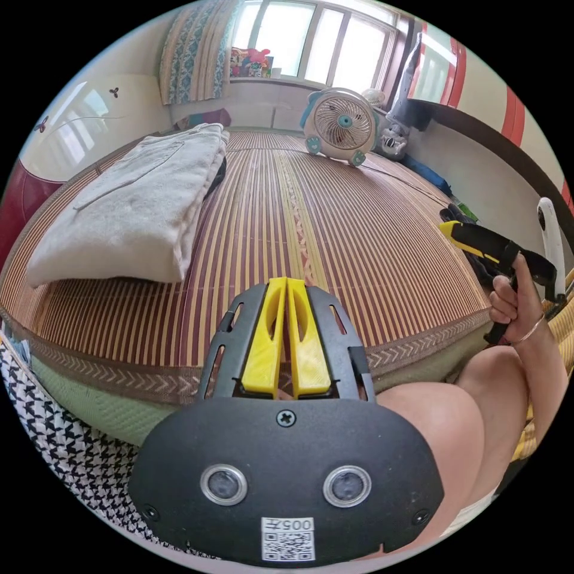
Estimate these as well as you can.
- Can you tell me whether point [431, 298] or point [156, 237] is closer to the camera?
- point [156, 237]
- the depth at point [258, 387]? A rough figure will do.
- 62 mm
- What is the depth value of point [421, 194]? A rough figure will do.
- 588 mm
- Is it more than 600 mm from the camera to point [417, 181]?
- yes
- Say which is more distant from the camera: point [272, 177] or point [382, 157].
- point [382, 157]
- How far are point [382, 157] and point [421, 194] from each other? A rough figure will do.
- 900 mm
